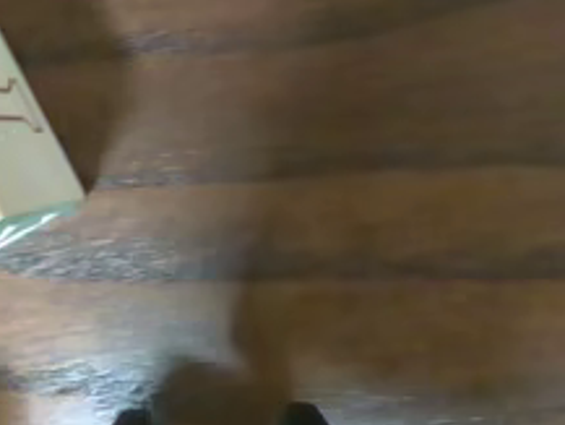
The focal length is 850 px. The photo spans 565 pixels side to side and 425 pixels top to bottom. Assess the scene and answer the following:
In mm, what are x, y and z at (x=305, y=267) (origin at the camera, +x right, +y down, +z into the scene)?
(3, 7, 118)

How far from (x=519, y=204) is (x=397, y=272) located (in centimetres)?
1.8

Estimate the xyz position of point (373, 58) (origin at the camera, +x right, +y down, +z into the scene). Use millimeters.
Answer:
(12, -21, 114)

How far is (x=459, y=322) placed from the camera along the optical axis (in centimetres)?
11.6

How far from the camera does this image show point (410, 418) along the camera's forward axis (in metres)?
0.119

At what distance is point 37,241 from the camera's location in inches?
4.81

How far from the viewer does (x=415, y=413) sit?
118 mm

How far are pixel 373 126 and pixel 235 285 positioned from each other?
29 mm

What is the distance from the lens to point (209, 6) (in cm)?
11.6

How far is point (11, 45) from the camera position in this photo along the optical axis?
12.0 centimetres

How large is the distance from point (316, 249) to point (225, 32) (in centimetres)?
3.2

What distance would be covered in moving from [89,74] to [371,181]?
0.043 meters

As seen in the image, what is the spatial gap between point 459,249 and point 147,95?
4.8cm

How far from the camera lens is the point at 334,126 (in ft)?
0.380

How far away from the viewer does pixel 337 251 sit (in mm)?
117

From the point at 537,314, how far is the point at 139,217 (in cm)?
5.5

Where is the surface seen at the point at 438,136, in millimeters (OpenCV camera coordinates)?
(20, -10, 114)

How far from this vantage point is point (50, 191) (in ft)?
0.356
